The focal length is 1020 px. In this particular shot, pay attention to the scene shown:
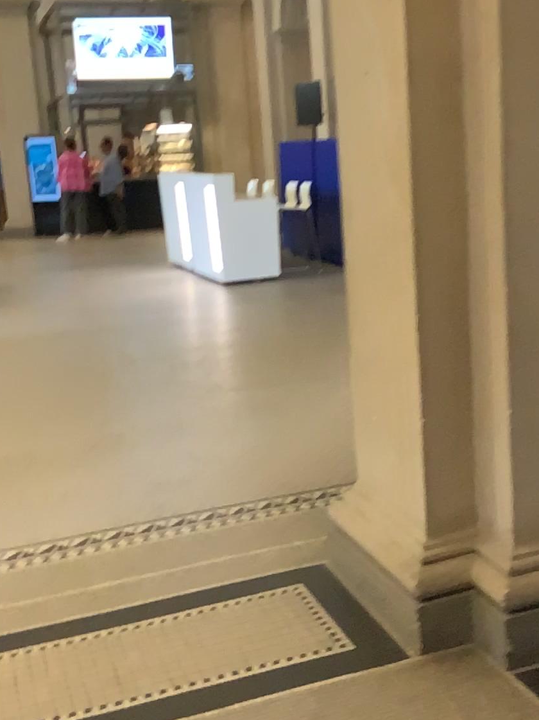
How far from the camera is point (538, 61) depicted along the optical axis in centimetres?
260

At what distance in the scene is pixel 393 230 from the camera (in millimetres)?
2885

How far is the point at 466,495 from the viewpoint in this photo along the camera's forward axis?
2900 mm

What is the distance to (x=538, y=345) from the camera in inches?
108

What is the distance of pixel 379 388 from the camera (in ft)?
10.1

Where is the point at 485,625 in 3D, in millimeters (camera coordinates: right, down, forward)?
(597, 733, 2807)

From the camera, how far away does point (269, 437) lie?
4935 millimetres

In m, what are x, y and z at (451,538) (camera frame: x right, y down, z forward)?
(0.52, 0.51, 2.90)

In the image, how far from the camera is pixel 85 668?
9.76ft

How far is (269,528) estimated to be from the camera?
153 inches

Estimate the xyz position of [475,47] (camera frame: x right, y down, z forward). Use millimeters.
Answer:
(526, -797, 2553)

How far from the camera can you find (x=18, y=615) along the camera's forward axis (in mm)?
3347
